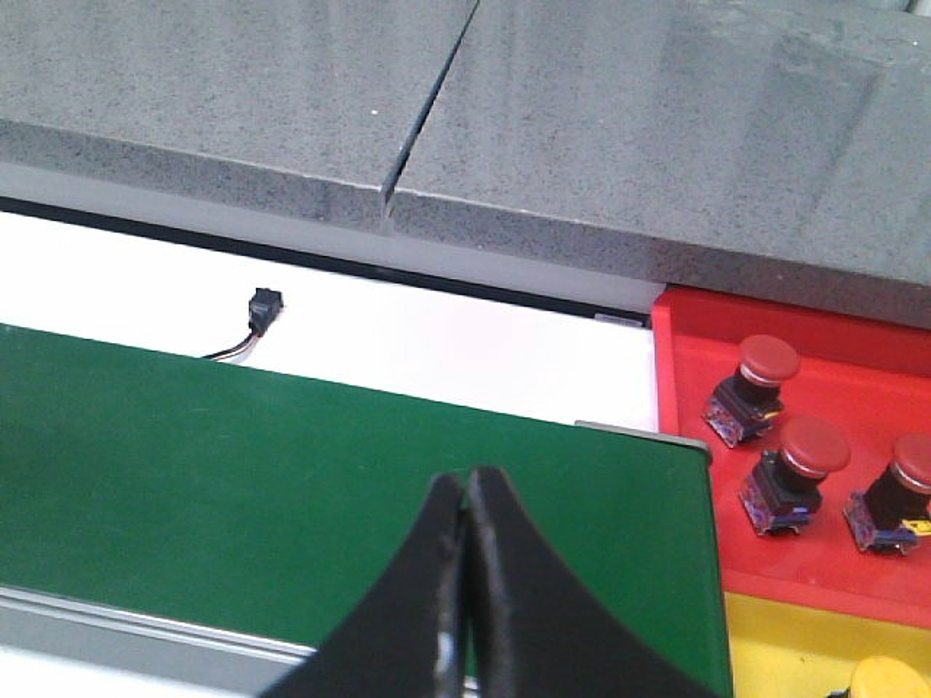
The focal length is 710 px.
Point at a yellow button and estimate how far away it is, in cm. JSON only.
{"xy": [880, 676], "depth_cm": 31.6}
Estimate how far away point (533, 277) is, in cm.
59.0
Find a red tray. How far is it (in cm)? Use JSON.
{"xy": [864, 377], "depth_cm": 55.9}
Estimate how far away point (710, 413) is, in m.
0.504
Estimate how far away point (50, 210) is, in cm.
61.2
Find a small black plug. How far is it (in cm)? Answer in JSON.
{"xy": [266, 304], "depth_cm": 54.4}
